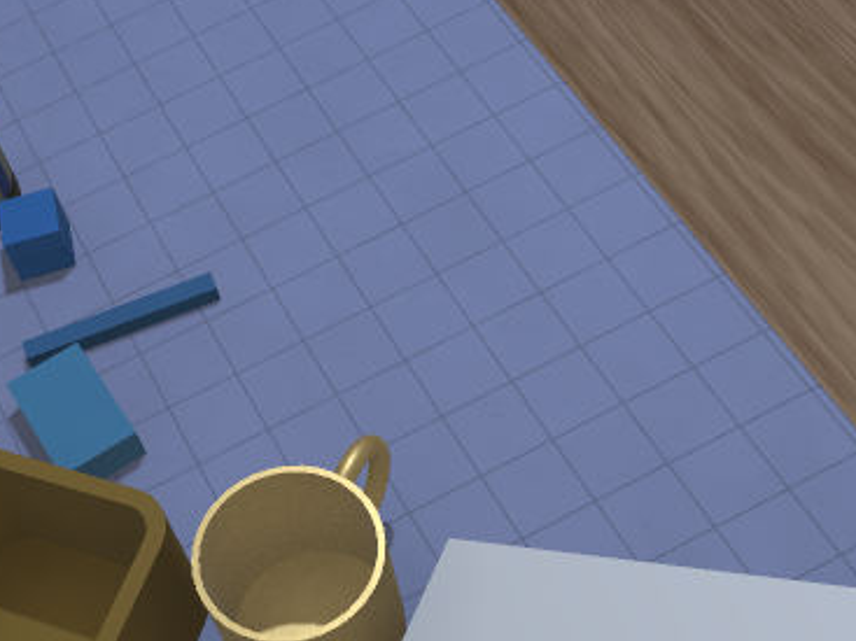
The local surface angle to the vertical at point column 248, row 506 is 0°.
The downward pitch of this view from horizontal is 55°.
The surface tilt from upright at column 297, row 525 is 0°.
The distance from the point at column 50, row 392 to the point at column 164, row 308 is 8cm.
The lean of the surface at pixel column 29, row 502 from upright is 0°.
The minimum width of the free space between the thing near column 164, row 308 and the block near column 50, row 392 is 1cm.
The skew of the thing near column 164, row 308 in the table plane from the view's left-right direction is 21°.
